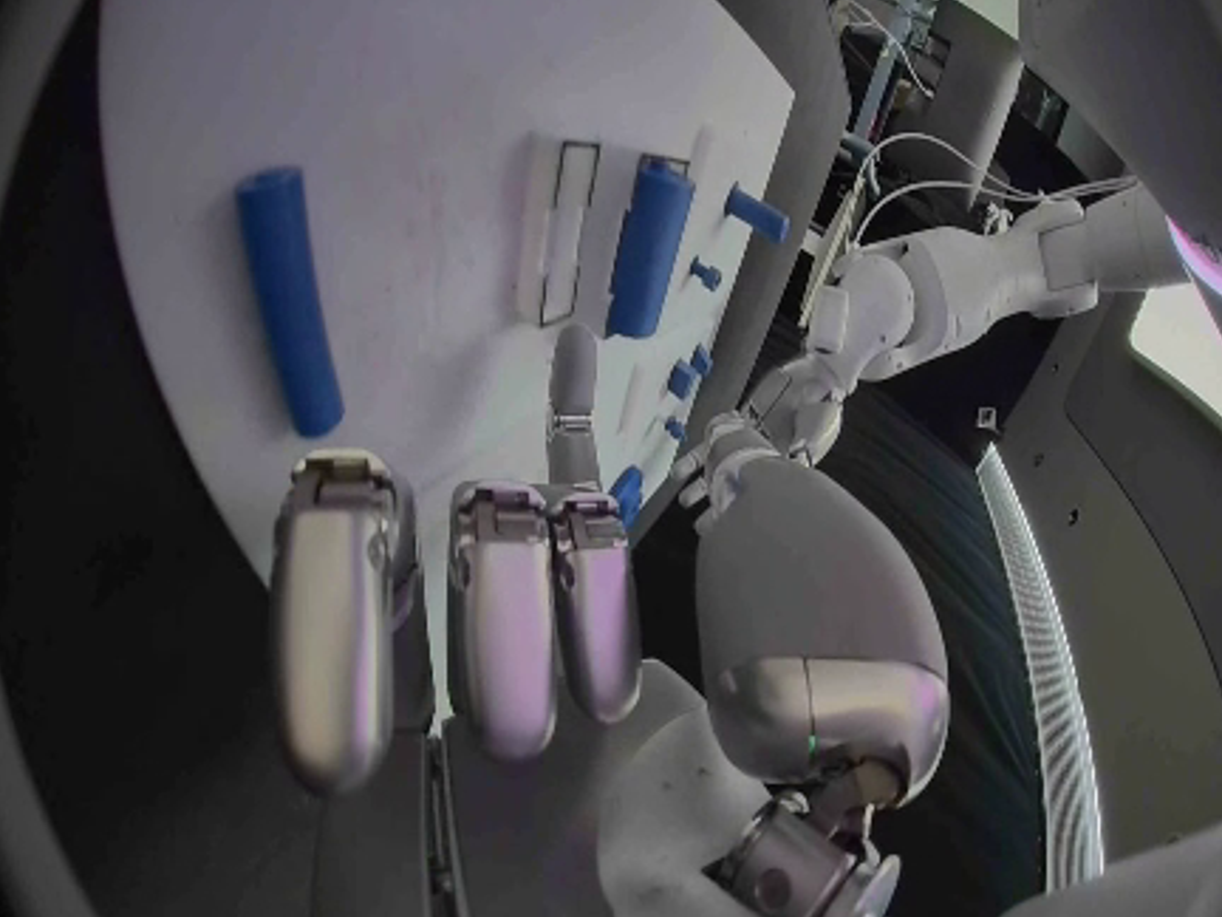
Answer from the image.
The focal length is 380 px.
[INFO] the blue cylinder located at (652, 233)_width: 0.023 meters
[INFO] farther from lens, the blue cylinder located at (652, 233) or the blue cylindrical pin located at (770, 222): the blue cylindrical pin
